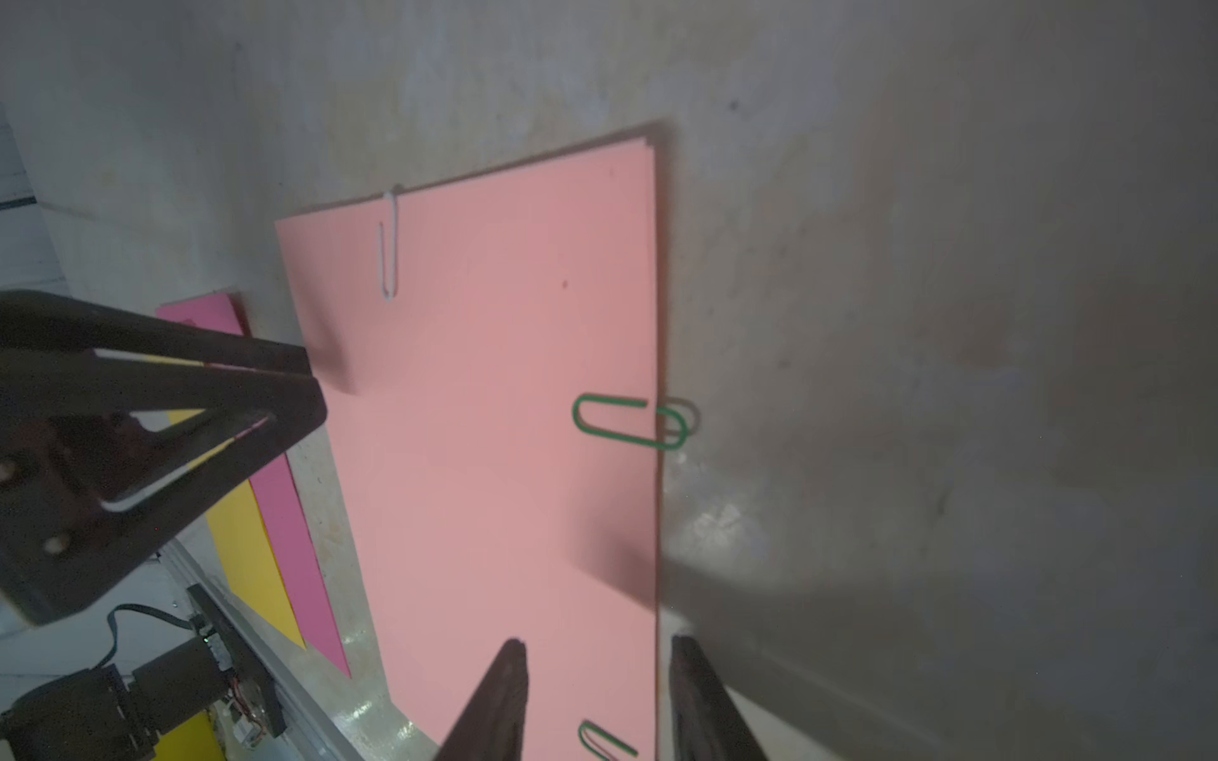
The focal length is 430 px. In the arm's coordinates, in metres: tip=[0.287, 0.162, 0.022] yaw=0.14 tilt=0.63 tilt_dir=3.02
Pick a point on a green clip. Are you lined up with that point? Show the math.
Green clip: at (607, 736)
Where the gripper would land if it went straight down: (627, 619)
Gap right in the picture ≈ -0.006 m
Gap up in the picture ≈ -0.042 m
Picture right, in the arm's axes = (cos(yaw), sin(yaw)) = (cos(0.14), sin(0.14)) = (0.990, 0.140)
Picture up, in the arm's axes = (-sin(yaw), cos(yaw)) = (-0.140, 0.990)
Move = gap right × picture right + gap up × picture up = -0.006 × (0.990, 0.140) + (-0.042) × (-0.140, 0.990) = (0.000, -0.042) m
Goal = tip + move = (0.287, 0.162) + (0.000, -0.042) = (0.287, 0.120) m
Length of the move = √(0.000² + (-0.042)²) = 0.042 m
Lined up (within 0.02 m)? 0.042 ≥ 0.02, so no
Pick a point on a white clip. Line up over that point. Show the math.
White clip: at (389, 243)
Where the gripper would land if it went straight down: (627, 619)
Gap right in the picture ≈ -0.078 m
Gap up in the picture ≈ 0.080 m
Picture right, in the arm's axes = (cos(yaw), sin(yaw)) = (cos(0.14), sin(0.14)) = (0.990, 0.140)
Picture up, in the arm's axes = (-sin(yaw), cos(yaw)) = (-0.140, 0.990)
Move = gap right × picture right + gap up × picture up = -0.078 × (0.990, 0.140) + 0.080 × (-0.140, 0.990) = (-0.088, 0.068) m
Goal = tip + move = (0.287, 0.162) + (-0.088, 0.068) = (0.199, 0.230) m
Length of the move = √((-0.088)² + 0.068²) = 0.111 m
Lined up before moving (within 0.02 m)? 0.111 ≥ 0.02, so no
